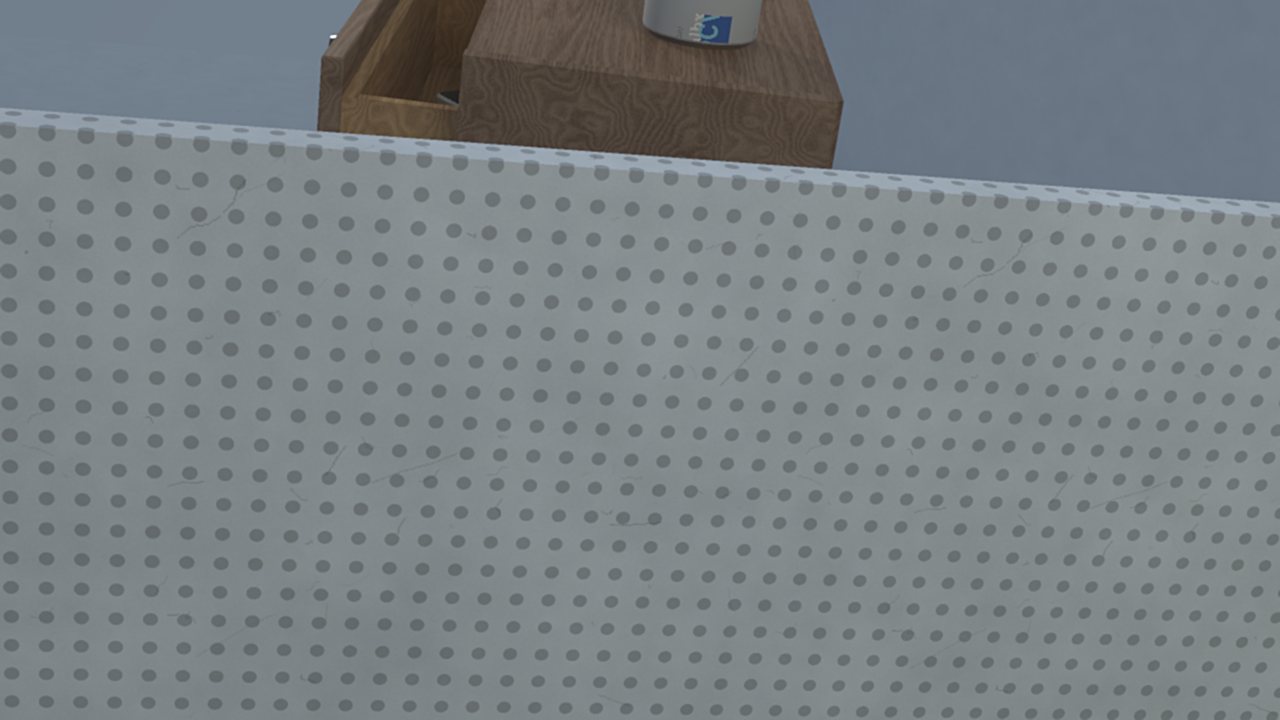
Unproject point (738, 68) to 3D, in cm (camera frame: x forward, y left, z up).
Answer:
(100.2, -5.4, 15.9)

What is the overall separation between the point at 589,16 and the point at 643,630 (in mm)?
437

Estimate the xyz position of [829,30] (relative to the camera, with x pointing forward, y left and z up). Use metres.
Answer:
(5.143, -0.531, 0.924)

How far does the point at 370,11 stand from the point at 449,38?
0.33 meters

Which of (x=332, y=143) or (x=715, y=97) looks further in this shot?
(x=715, y=97)

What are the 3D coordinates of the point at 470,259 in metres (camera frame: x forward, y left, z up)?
(0.688, 0.064, 0.038)

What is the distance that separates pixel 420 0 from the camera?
125.3 centimetres

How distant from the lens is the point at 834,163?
17.058 ft

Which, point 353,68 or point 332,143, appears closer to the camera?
point 332,143

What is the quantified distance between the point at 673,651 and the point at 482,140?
0.32 m

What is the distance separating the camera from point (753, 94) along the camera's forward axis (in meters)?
0.96

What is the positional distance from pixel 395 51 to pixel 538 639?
1.634 feet

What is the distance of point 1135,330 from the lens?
0.75 meters

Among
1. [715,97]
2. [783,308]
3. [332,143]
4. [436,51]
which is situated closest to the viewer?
[332,143]

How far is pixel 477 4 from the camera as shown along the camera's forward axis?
1390 millimetres

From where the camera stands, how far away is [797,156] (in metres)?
0.97

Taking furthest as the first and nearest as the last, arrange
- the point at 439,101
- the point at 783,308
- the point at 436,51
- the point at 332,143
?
the point at 436,51
the point at 439,101
the point at 783,308
the point at 332,143

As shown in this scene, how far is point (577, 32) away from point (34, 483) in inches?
17.74

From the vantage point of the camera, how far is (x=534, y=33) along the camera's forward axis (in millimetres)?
1015

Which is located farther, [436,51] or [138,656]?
[436,51]

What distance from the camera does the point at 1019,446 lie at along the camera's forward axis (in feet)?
2.50

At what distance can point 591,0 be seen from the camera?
111.1 centimetres

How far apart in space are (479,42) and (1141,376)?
1.340 ft
